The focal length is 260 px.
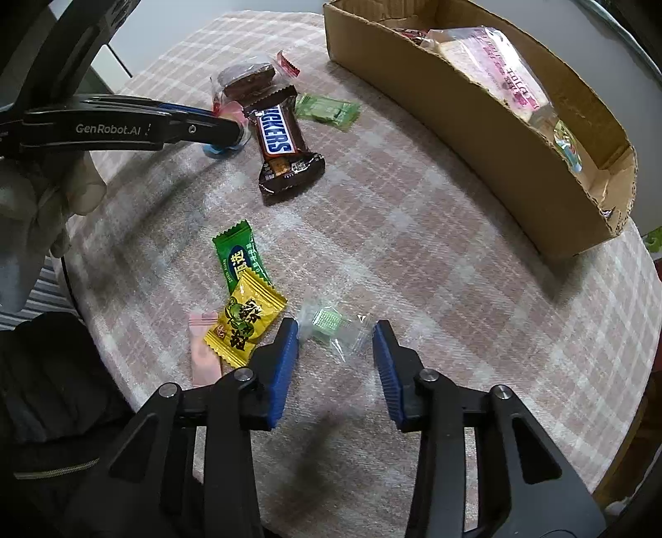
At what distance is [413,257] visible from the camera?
133mm

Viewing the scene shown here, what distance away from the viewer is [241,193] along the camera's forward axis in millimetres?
150

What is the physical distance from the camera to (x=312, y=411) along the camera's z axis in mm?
115

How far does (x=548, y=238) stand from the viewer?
0.365ft

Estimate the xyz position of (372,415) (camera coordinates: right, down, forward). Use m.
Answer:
(0.021, 0.078, 0.112)

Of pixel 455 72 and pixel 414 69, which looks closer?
pixel 455 72

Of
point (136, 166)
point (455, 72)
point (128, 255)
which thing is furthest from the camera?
point (136, 166)

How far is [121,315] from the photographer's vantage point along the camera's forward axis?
0.134 metres

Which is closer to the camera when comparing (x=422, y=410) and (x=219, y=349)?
(x=422, y=410)

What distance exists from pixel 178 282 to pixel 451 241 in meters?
0.165

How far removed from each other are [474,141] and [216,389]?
172 millimetres

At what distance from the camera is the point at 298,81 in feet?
0.577

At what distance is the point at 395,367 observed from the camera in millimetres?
83

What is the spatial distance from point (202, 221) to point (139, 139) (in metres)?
0.073

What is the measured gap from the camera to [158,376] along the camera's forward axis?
0.123 m

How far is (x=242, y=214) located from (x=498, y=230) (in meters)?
0.158

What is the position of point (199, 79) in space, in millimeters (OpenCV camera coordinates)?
(-143, -196, 194)

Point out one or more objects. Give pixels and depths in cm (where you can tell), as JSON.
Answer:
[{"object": "yellow candy", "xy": [244, 320], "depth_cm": 12.0}, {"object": "pink packet", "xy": [203, 352], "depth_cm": 12.2}, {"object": "clear-wrapped green candy", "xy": [328, 325]}, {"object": "pink checked cloth", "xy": [413, 248], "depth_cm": 13.5}]
